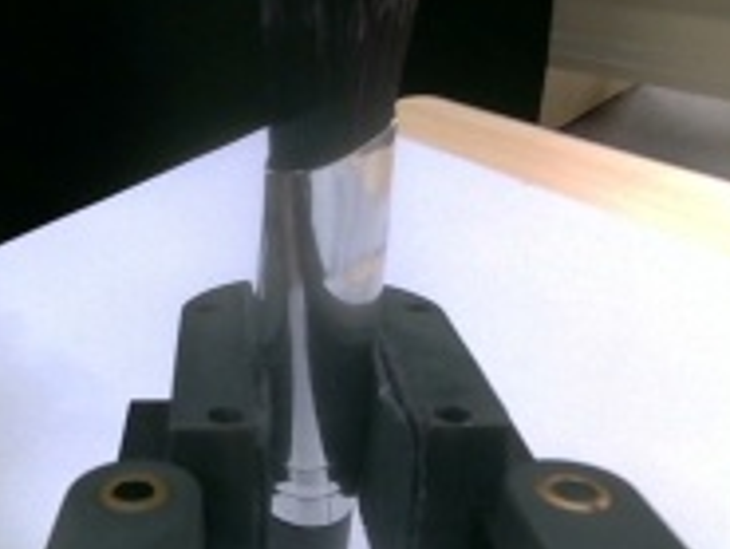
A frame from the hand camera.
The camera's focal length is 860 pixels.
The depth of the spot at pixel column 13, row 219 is eighty-four centimetres.
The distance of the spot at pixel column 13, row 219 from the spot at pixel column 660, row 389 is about sixty-nine centimetres.
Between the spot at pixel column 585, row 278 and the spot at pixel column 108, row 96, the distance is sixty-two centimetres.
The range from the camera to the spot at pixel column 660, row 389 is thirty-four centimetres.
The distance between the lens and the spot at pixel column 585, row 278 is forty-one centimetres.
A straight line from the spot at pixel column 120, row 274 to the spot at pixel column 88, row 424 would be twelve centimetres long.
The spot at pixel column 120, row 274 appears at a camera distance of forty-five centimetres.
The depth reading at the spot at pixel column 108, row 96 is eighty-seven centimetres.
